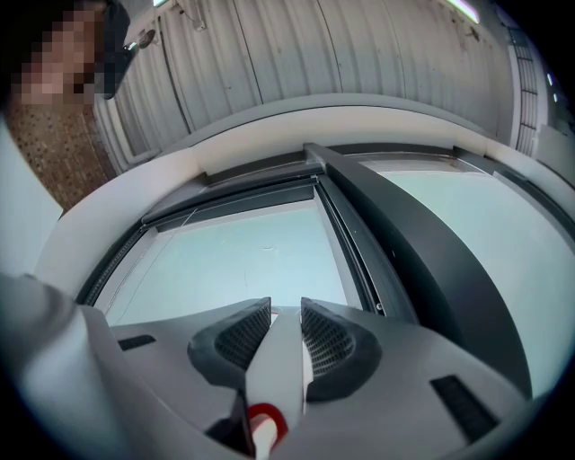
Query: Which sits closer to the camera, the surface at (217, 172) or the surface at (363, 168), in this frame?
Result: the surface at (363, 168)
Query: How far into the scene is the surface at (375, 192), counting from the camera?
Result: 192 millimetres
Query: Depth difference? the surface at (397, 173) vs. the surface at (300, 295).
Result: 313 millimetres
Query: Find the depth of the surface at (282, 301).
Result: 214 millimetres
